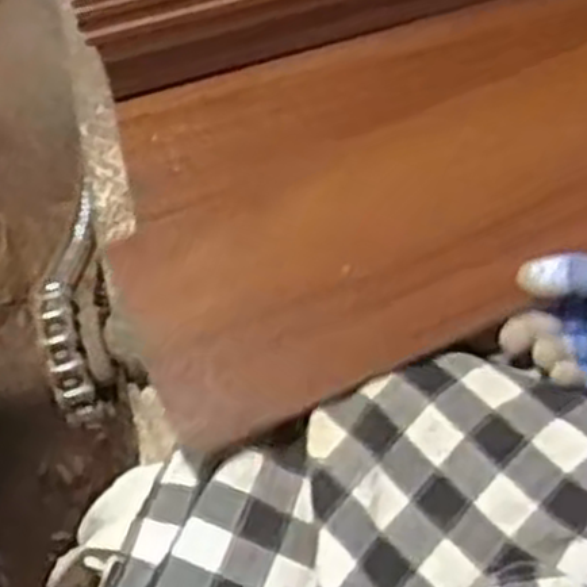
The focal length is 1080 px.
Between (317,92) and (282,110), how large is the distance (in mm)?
31

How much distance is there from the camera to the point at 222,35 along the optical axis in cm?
77.6

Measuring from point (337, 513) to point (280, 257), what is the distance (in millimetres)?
167

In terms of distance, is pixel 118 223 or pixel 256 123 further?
pixel 118 223

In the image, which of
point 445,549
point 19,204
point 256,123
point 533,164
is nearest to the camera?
point 445,549

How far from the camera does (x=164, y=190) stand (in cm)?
72.9

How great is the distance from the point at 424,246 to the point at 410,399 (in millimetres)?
103

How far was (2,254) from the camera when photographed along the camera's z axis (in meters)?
1.60

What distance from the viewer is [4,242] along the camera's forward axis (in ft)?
5.28

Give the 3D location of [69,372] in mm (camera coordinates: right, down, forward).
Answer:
(-148, 52, 727)

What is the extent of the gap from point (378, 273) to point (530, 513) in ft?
0.56

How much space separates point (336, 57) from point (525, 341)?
28.1 cm

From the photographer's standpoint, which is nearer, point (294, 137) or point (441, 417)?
point (441, 417)

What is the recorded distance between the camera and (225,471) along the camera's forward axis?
24.81 inches

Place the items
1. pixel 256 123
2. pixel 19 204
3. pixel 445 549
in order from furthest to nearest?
pixel 19 204
pixel 256 123
pixel 445 549

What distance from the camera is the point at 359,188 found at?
0.71m

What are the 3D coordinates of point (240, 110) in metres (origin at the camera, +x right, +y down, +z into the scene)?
(-0.038, -0.132, 0.773)

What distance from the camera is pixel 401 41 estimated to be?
795 mm

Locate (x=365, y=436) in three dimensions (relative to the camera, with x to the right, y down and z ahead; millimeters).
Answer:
(41, 80, 611)

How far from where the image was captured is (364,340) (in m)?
0.64

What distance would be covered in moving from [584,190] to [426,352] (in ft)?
0.50

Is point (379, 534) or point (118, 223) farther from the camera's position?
point (118, 223)

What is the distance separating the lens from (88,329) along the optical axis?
764 mm
